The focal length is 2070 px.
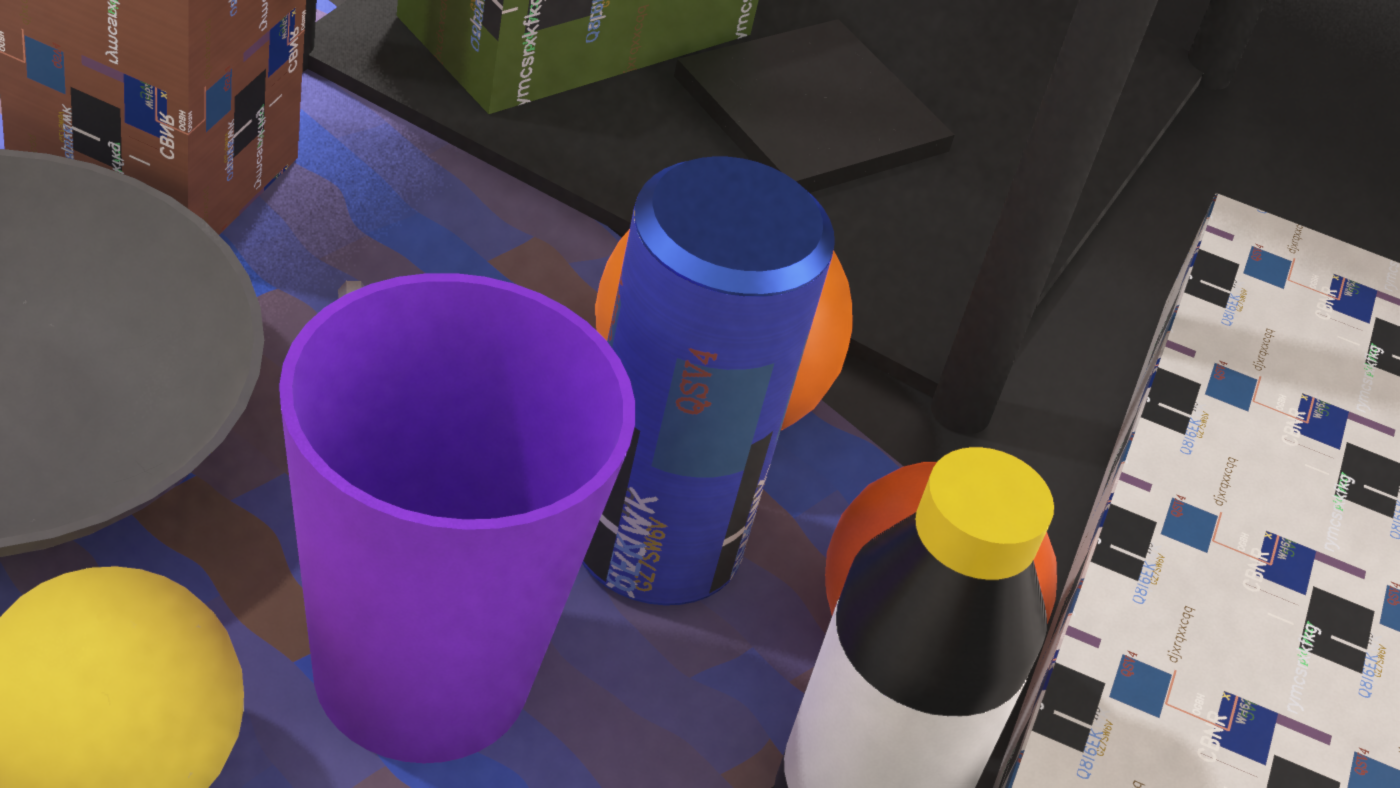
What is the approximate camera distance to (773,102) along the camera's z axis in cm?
77.3

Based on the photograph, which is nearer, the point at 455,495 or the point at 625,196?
the point at 455,495

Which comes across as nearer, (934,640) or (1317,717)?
(934,640)

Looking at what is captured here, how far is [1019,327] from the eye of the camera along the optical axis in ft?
2.151

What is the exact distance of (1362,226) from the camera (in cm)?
81.0

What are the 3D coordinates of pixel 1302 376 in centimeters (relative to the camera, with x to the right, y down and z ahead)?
(19.1, -0.6, 65.8)

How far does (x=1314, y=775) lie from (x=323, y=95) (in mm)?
419

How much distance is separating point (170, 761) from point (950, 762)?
0.191m

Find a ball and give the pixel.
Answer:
(115, 685)

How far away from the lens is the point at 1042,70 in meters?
0.834

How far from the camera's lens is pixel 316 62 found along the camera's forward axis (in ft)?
2.485

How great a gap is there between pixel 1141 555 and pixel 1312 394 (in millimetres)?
102

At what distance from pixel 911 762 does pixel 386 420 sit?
0.164m

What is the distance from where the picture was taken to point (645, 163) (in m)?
0.748

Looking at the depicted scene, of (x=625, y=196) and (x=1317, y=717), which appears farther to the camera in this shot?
(x=625, y=196)

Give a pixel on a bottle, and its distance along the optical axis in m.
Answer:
(929, 636), 0.493 m

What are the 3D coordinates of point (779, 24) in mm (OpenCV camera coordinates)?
(32, -147, 824)

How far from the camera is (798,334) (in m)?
0.545

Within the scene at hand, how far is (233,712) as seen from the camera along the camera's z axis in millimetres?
513
